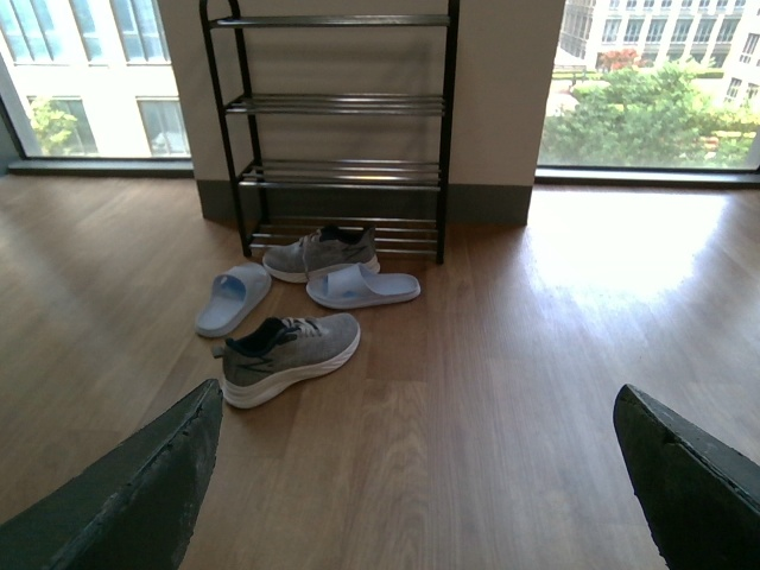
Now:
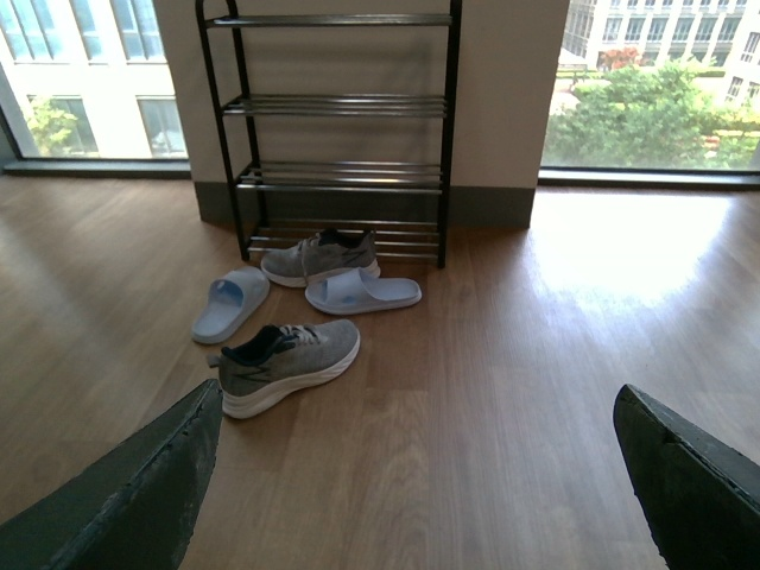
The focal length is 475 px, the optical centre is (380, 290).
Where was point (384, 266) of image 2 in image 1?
[383, 262]
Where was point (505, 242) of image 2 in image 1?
[503, 239]
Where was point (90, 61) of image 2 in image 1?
[90, 62]
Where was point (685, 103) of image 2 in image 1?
[684, 104]
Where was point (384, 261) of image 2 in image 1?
[383, 257]
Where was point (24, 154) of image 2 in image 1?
[28, 154]
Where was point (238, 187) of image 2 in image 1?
[240, 184]
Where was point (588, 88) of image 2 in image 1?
[587, 89]
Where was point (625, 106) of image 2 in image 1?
[624, 107]
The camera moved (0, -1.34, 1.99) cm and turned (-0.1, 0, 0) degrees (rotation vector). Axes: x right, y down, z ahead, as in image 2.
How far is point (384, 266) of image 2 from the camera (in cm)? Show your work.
Match in image 1: (383, 262)
Lens distortion: small
Without the rotation = (383, 262) rotated by (0.1, 0, 0) degrees = (383, 261)
Shift in y = 261 - 266 = -5 px, too small to triangulate
Estimated depth ~ 116.8 cm
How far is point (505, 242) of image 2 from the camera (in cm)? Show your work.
Match in image 1: (503, 239)
Lens distortion: small
Without the rotation = (503, 239) rotated by (0.1, 0, 0) degrees = (503, 238)
Shift in y = 238 - 242 = -4 px, too small to triangulate
Estimated depth ~ 127.1 cm
